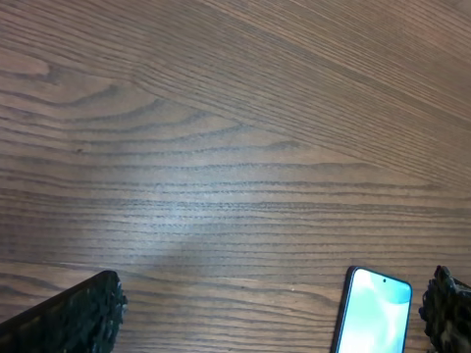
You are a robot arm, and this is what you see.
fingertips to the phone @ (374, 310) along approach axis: 13.1 cm.
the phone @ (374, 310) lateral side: Right.
